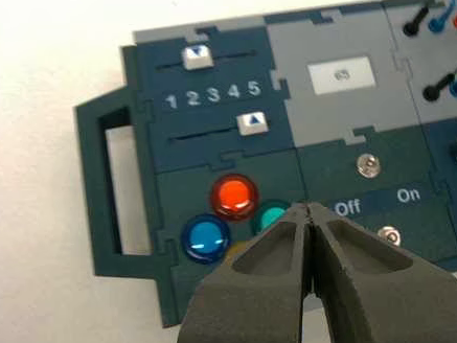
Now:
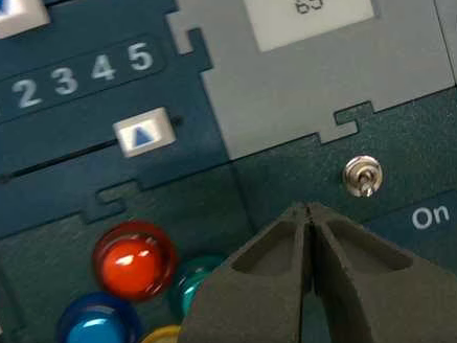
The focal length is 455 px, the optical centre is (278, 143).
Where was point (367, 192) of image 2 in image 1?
[370, 175]
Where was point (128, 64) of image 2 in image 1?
[247, 90]
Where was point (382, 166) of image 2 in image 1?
[379, 161]
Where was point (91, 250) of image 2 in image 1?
[211, 187]
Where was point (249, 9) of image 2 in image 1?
[311, 74]
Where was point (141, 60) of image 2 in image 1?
[254, 89]
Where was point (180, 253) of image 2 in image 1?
[261, 196]
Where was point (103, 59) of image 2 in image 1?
[234, 86]
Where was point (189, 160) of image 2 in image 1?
[272, 144]
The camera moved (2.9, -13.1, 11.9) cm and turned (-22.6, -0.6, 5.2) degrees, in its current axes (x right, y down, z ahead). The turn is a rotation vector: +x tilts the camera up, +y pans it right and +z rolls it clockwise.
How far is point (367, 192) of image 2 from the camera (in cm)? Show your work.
Match in image 1: (370, 175)
Lens distortion: small
Corrected for the turn = (370, 175) rotated by (22.6, 0.6, -5.2) degrees = (374, -19)
Disparity in y = -19 - 192 = -211 px
Pixels from centre = -19 - 143 = -162 px
Depth = (focal length · move down - pixels from centre · move ahead) / disparity = (455 · (-13.1) - (-162) · 11.9) / (-211) = (-5960.5 - (-1927.8)) / (-211) = -4032.7 / (-211) = 19.1 cm
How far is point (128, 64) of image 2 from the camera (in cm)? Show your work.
Match in image 1: (247, 90)
Lens distortion: small
Corrected for the turn = (247, 90) rotated by (22.6, 0.6, -5.2) degrees = (234, -108)
Disparity in y = -108 - 64 = -172 px
Pixels from centre = -108 - 143 = -251 px
Depth = (focal length · move down - pixels from centre · move ahead) / disparity = (455 · (-13.1) - (-251) · 11.9) / (-172) = (-5960.5 - (-2986.9)) / (-172) = -2973.6 / (-172) = 17.3 cm
